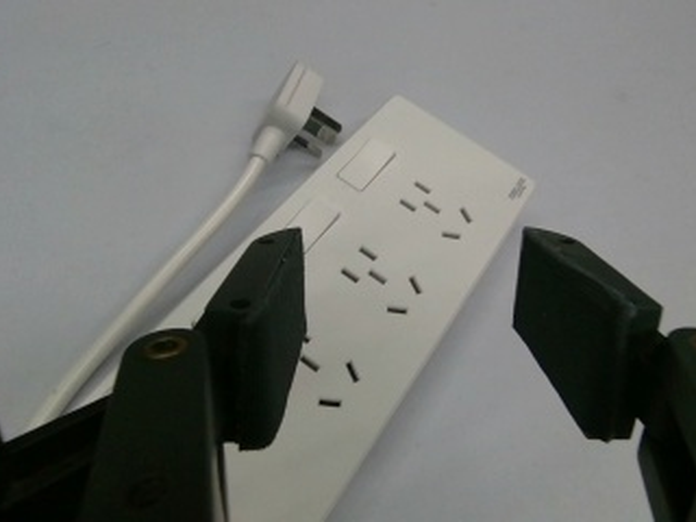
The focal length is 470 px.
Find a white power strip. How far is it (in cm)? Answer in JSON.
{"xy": [405, 209], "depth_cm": 20.5}
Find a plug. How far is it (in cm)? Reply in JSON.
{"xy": [299, 125], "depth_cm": 21.3}
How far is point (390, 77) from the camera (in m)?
0.28
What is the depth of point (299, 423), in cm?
15.9
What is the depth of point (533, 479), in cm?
18.9
